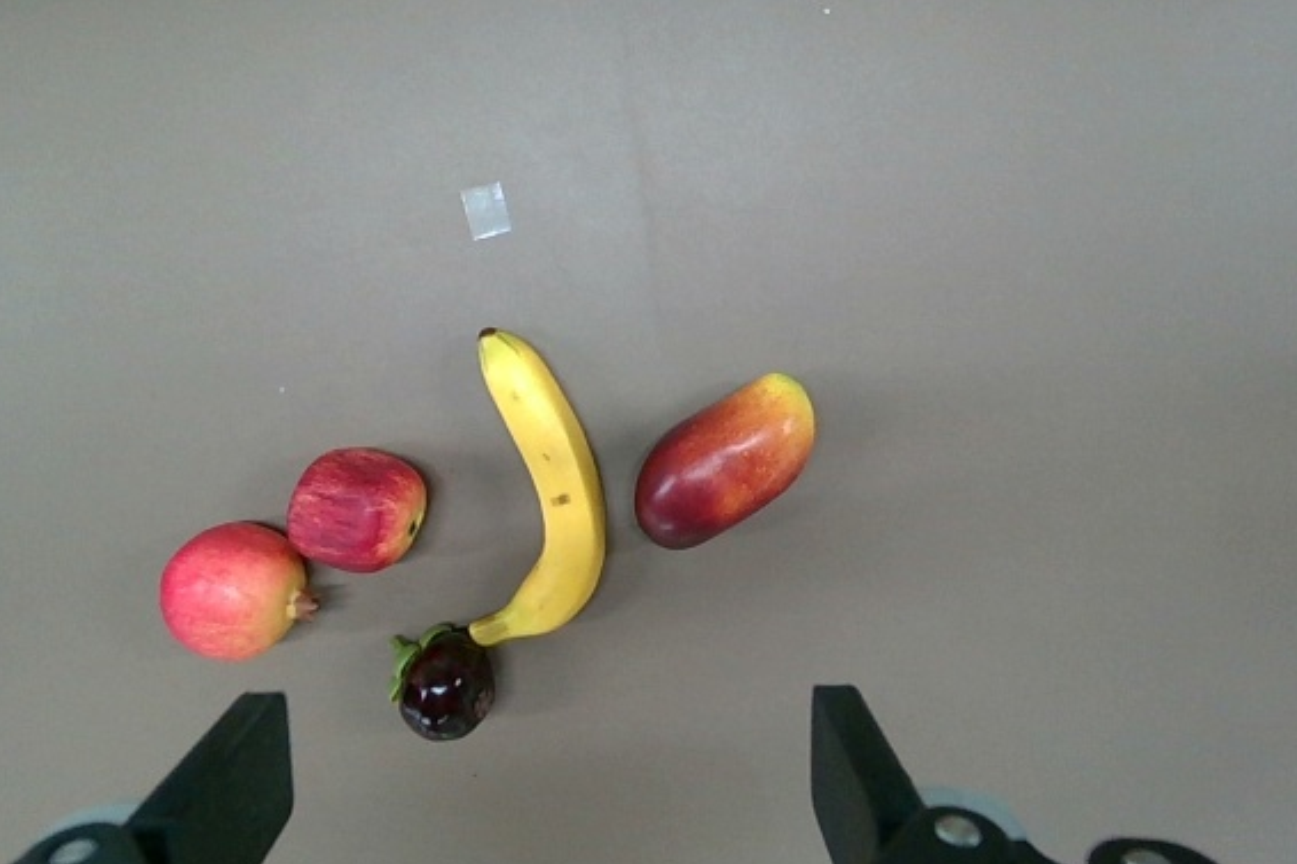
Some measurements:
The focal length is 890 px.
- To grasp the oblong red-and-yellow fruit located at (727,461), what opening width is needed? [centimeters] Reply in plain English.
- Side to side, the width of the oblong red-and-yellow fruit located at (727,461) is about 6.3 centimeters.
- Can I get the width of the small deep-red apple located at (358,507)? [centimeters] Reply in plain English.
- To grasp the small deep-red apple located at (358,507), the gripper must open about 7.3 centimeters.
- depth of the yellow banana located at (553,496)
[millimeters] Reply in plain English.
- The yellow banana located at (553,496) appears at a camera distance of 512 millimeters.
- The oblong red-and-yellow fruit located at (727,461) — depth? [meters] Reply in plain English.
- In this image, the depth of the oblong red-and-yellow fruit located at (727,461) is roughly 0.490 meters.
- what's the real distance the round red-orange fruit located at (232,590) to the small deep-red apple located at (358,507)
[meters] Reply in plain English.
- The actual distance between the round red-orange fruit located at (232,590) and the small deep-red apple located at (358,507) is close to 0.085 meters.
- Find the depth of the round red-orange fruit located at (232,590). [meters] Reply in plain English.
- The distance from the camera to the round red-orange fruit located at (232,590) is 0.492 meters.
